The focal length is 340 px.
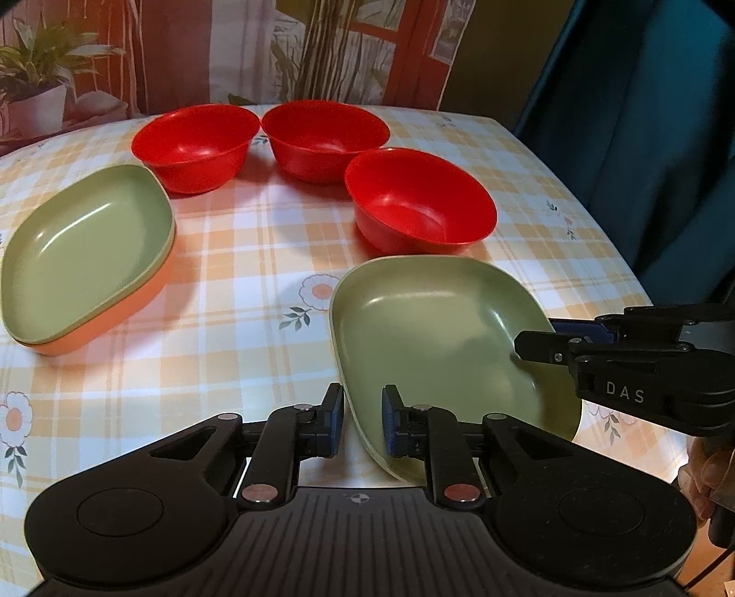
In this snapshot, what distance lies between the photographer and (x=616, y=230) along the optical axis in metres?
0.365

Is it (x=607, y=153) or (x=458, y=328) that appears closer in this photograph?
(x=458, y=328)

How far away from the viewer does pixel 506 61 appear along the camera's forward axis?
502mm

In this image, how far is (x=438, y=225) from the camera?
0.288 metres

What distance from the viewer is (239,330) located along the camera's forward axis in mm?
206

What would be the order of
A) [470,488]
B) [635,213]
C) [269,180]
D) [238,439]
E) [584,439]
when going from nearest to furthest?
[470,488] → [238,439] → [584,439] → [269,180] → [635,213]

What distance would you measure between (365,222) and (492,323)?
11.2 centimetres

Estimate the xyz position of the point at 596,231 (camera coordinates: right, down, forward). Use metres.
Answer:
(0.316, -0.106, 0.372)

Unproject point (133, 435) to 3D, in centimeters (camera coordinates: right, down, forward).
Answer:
(-12.8, 7.0, 15.4)

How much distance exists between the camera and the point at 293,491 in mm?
62

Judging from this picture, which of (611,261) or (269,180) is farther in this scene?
(611,261)

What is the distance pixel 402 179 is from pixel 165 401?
0.816ft

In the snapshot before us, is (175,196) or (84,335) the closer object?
(84,335)

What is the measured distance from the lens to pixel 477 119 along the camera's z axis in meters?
0.509

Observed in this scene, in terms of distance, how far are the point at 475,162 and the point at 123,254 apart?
1.306ft

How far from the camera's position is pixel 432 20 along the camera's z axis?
15.26 inches

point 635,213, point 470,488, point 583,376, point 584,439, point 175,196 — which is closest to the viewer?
point 470,488

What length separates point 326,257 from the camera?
0.253 m

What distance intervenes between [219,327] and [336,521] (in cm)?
17.5

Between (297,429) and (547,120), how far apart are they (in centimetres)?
65.1

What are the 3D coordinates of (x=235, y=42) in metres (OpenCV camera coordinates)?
(-0.186, -0.402, 0.371)

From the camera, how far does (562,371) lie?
0.182 meters

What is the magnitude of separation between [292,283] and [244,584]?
0.208 metres
